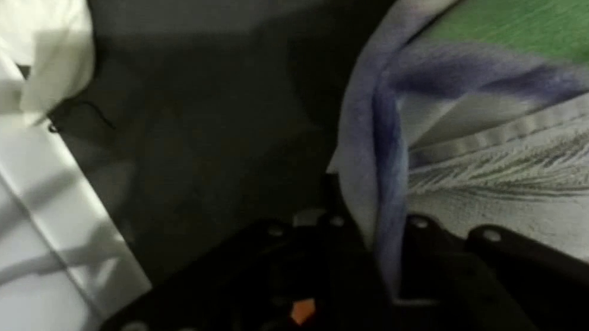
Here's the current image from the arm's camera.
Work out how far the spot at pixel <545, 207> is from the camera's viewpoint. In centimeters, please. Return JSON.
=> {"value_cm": 15.0}
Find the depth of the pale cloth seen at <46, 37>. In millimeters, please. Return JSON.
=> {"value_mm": 161}
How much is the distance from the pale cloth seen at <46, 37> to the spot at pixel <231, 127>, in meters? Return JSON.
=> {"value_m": 0.078}
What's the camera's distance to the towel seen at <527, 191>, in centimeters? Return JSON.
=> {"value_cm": 14.8}
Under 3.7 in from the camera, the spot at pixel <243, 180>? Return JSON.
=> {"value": false}
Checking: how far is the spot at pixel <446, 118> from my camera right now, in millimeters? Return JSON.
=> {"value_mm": 140}
